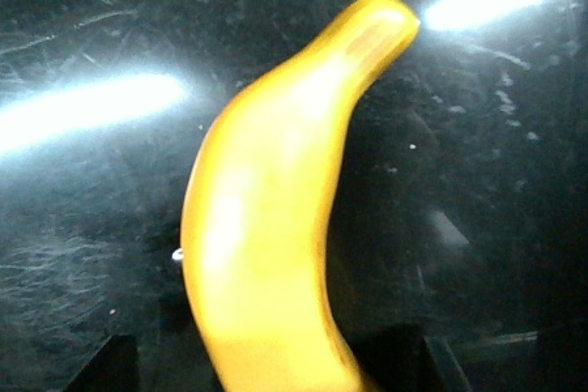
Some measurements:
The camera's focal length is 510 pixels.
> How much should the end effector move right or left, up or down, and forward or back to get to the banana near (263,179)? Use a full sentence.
Using the gripper's own axes, the move from the fingertips to the banana near (263,179) is 0.000m to the left, 0.065m up and 0.043m back.
